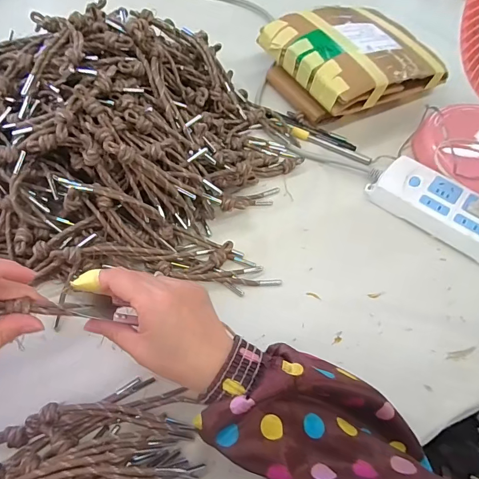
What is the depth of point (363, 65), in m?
0.53
